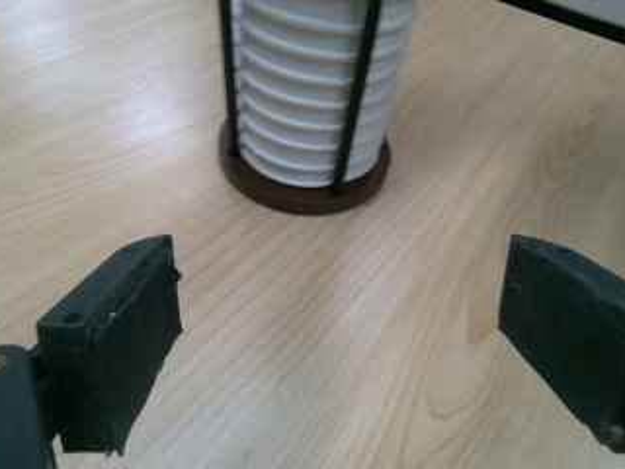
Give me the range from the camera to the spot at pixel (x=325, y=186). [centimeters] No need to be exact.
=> 24 cm
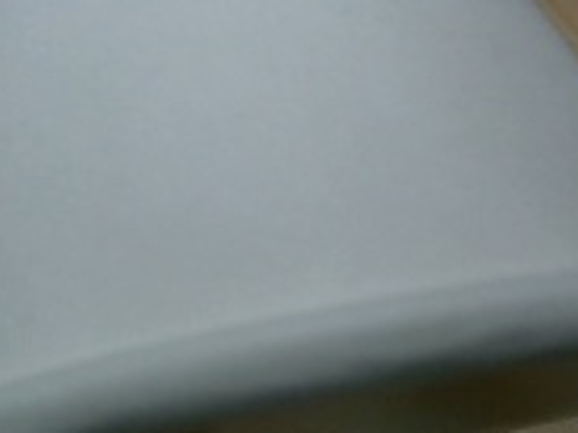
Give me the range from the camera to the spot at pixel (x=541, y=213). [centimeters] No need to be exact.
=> 5 cm
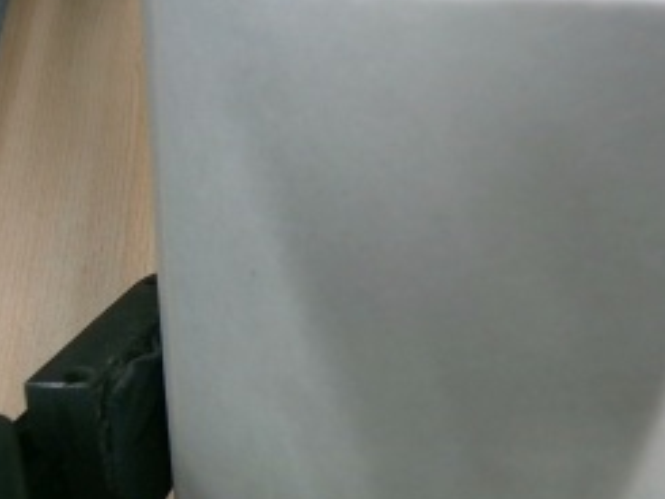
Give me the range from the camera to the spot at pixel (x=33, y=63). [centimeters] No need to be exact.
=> 22 cm
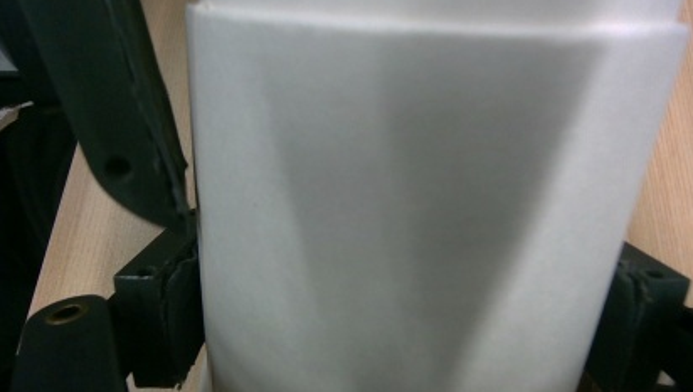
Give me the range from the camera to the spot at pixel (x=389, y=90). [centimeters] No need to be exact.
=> 4 cm
